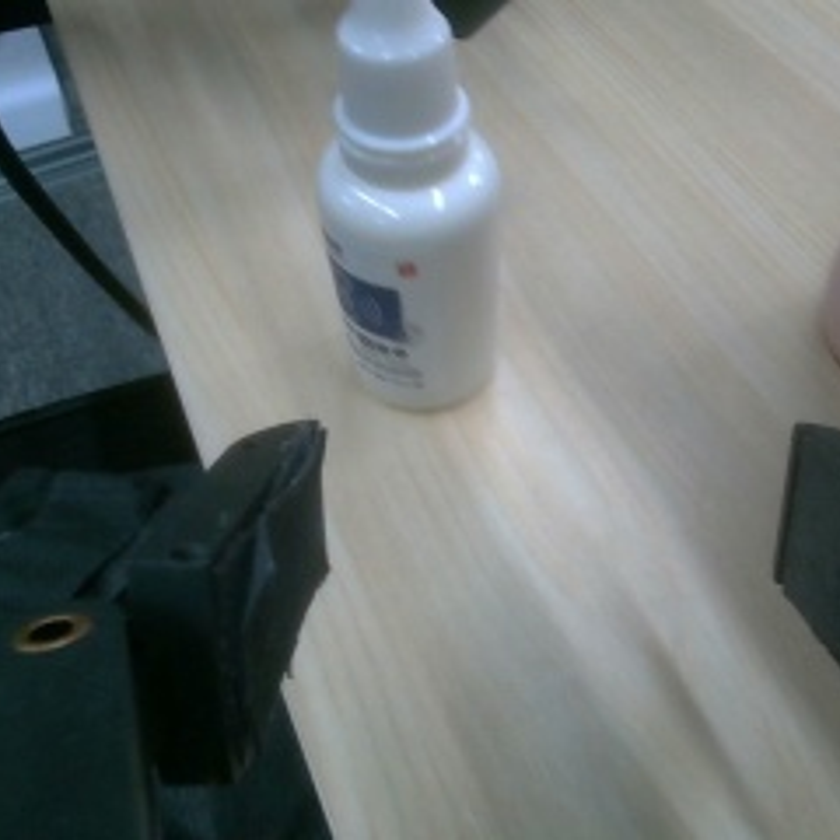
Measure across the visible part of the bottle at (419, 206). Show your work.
Real span: about 2.8 cm
Edges: (320, 206), (495, 206)
Apparent span = 495 - 320 = 175 px
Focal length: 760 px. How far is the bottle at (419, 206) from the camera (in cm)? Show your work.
Distance = focal length * real span / apparent span = 760 * 2.8 / 175 = 12.2 cm
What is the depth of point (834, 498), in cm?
8.7
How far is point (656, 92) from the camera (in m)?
0.22
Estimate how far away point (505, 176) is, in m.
0.20
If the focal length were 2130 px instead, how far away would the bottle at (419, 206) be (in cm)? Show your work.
Distance = focal length * real span / apparent span = 2130 * 2.8 / 175 = 34.1 cm
